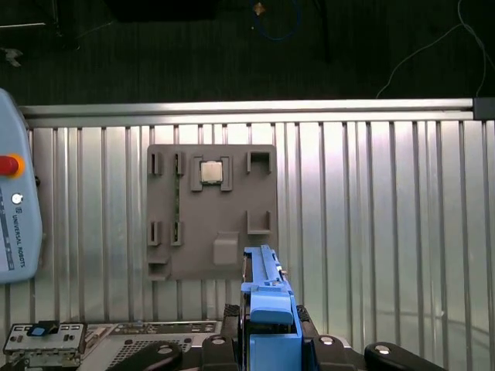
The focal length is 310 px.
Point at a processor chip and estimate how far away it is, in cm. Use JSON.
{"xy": [211, 171], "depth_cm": 47.8}
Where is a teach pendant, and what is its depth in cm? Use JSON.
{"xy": [11, 224], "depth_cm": 45.3}
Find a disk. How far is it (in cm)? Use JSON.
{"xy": [264, 297], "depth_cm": 12.6}
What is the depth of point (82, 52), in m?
1.297
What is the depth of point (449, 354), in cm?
50.7
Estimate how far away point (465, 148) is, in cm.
51.1
